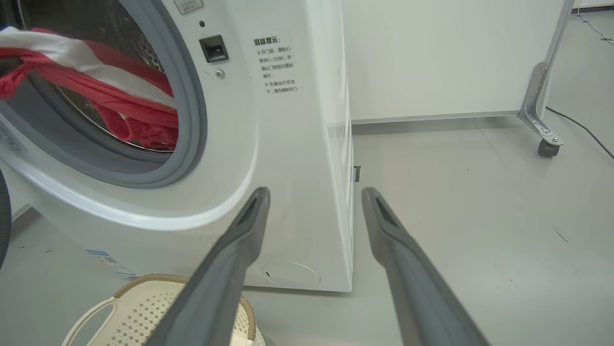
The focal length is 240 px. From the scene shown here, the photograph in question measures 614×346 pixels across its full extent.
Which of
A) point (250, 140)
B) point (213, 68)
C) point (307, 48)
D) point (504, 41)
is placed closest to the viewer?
point (307, 48)

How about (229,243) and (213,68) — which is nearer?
(229,243)

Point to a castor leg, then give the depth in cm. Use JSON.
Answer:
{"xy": [545, 146], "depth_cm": 66.1}

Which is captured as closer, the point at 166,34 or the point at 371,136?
the point at 166,34

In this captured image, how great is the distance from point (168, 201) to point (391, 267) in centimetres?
37.8

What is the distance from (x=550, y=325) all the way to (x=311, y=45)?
0.573 meters

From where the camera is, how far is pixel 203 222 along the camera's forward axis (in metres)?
0.365

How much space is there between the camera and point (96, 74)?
247mm

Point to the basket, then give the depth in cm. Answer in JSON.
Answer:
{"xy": [143, 307], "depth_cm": 43.1}

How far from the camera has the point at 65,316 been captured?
54.1cm

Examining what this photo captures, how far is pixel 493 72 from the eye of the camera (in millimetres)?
681

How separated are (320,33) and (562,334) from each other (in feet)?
1.915

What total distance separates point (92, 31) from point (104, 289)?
0.596 metres

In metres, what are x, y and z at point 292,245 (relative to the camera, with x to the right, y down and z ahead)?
(-0.022, 0.089, 0.376)

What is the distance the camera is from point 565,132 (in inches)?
29.46

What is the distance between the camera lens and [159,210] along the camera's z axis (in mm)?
389

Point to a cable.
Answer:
(585, 129)

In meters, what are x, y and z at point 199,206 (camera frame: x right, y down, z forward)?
(-0.165, 0.027, 0.365)

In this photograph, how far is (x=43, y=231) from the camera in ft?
2.659

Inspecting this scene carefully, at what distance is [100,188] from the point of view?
376 millimetres
